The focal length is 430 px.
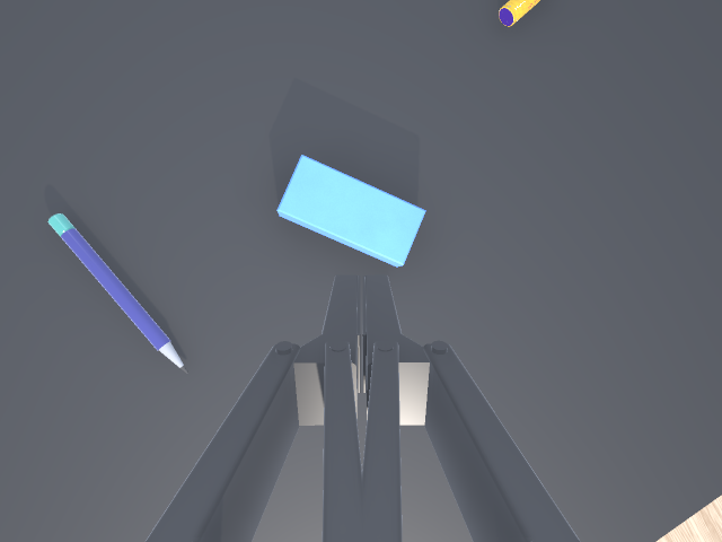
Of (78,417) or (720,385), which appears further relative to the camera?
(720,385)

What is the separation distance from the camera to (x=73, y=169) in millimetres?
276

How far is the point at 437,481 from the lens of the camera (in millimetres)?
296

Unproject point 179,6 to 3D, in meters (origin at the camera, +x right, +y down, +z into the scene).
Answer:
(-0.122, -0.178, 0.288)

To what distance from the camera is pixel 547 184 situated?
31.3 cm

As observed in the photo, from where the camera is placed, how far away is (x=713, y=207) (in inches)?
12.90

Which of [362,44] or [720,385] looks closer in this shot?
[362,44]

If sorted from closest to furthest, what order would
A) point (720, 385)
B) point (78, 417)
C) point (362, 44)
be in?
point (78, 417)
point (362, 44)
point (720, 385)

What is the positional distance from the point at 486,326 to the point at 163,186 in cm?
24.0

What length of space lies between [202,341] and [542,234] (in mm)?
249

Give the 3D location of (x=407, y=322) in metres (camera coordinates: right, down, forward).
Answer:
(0.033, 0.036, 0.298)

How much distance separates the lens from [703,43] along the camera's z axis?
1.089 ft

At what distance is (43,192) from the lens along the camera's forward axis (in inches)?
10.78

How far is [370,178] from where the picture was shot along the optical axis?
298 millimetres

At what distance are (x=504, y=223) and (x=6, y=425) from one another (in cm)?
35.2

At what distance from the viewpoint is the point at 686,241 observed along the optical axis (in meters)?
0.324

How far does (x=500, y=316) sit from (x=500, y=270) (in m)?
0.033
